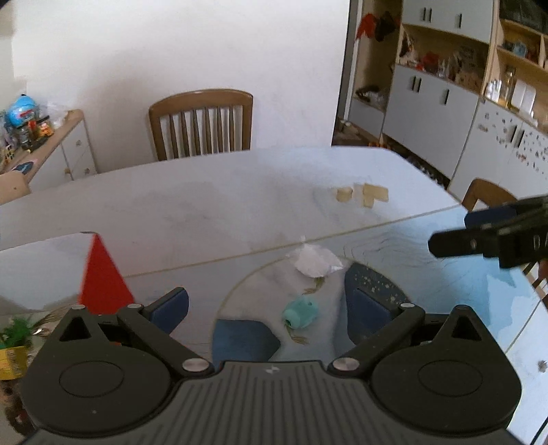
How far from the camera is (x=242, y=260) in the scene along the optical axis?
0.320 m

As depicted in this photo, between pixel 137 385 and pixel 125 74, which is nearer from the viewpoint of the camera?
pixel 137 385

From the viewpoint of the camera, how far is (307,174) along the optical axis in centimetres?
48.5

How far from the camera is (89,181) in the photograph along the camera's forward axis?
44.7cm

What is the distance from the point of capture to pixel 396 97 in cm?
206.7

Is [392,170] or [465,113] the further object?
[465,113]

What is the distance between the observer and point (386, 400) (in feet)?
0.139

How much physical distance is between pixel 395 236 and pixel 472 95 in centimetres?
193.6

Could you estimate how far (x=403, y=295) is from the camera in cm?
28.3

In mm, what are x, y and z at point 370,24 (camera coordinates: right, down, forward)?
(1127, -2318, 2067)

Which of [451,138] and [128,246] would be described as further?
[451,138]

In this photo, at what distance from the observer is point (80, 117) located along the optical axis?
78.7 cm

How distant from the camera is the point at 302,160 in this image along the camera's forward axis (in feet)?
1.733

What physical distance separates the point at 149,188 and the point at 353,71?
2.973m

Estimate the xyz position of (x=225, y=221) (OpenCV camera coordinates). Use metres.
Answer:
(-0.068, -0.008, 0.373)

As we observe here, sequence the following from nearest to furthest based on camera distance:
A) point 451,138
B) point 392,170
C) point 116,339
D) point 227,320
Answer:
1. point 116,339
2. point 227,320
3. point 392,170
4. point 451,138

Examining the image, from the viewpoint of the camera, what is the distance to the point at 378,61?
2331 mm

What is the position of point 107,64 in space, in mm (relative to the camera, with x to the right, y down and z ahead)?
(-678, -674, 729)

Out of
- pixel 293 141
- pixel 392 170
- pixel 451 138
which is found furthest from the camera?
pixel 451 138

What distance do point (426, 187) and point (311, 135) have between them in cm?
93.8

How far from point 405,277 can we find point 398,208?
163mm

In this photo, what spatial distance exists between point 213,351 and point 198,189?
0.285 m

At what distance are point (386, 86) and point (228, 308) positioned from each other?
301.9cm
